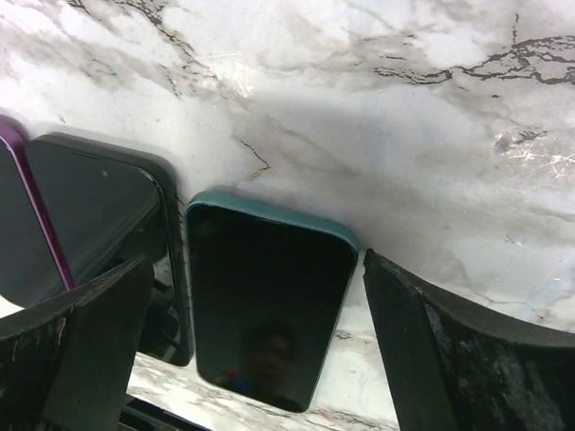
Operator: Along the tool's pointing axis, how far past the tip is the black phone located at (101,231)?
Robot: 2.7 centimetres
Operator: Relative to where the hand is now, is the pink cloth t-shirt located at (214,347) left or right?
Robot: not in the image
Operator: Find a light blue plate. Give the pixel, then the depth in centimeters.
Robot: not in view
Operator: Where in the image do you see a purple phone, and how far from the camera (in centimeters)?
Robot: (6,212), 19.2 centimetres
